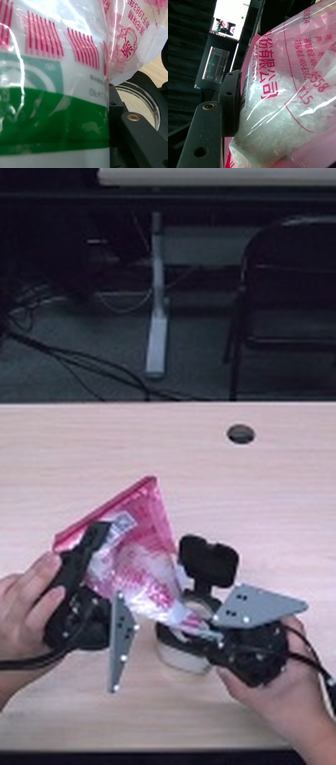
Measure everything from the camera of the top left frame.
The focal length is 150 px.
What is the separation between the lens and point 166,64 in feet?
0.406

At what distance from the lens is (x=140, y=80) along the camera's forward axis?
127mm

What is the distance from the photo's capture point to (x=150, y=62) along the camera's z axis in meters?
0.264

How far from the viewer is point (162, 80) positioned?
0.236 metres
